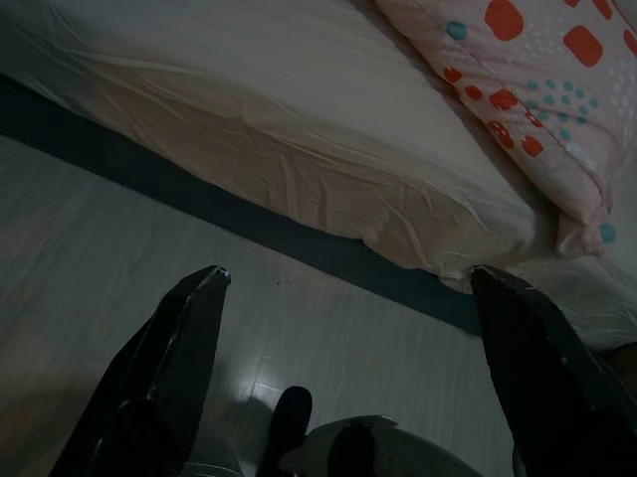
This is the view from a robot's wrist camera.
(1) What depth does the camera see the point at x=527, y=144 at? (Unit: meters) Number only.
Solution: 0.520
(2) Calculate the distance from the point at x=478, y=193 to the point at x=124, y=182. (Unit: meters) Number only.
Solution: 0.625
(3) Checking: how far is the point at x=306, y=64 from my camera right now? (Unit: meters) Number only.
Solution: 0.518
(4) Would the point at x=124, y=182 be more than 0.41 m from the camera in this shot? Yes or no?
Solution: Yes.
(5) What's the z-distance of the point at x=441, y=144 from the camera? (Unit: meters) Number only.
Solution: 0.542
